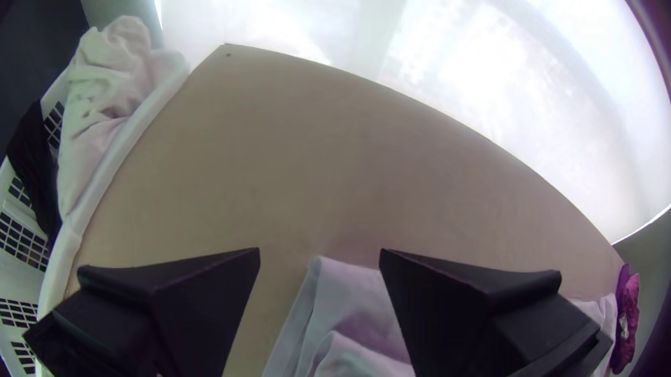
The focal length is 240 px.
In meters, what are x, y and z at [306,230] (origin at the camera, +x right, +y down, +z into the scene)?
(-0.009, 0.026, 0.167)

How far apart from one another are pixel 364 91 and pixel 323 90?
4.5cm

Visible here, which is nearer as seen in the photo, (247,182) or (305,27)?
(247,182)

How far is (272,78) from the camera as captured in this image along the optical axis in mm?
227

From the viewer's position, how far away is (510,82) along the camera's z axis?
1.069 ft

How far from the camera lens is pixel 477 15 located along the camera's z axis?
25.6cm

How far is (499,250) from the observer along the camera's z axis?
0.593 feet

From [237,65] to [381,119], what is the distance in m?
0.166

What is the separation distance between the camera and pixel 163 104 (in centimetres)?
19.5

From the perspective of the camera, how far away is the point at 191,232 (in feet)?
0.507

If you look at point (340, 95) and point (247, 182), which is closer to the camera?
point (247, 182)

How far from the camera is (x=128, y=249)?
0.140 metres

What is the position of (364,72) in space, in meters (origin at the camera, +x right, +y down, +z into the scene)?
(0.097, -0.254, 0.458)

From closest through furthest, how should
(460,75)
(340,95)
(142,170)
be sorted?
1. (142,170)
2. (340,95)
3. (460,75)

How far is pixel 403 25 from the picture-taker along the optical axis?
0.339 metres

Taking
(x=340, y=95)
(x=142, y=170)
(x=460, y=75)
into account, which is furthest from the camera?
(x=460, y=75)

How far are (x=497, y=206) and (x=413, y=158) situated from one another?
0.110 meters

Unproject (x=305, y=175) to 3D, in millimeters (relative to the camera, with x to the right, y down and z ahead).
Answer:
(-10, -13, 185)

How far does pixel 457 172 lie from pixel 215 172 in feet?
0.721

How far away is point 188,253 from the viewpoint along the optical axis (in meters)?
0.149

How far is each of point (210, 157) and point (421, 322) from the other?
0.182 m

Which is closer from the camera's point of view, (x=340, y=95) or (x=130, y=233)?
(x=130, y=233)

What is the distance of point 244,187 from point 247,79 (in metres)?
0.125
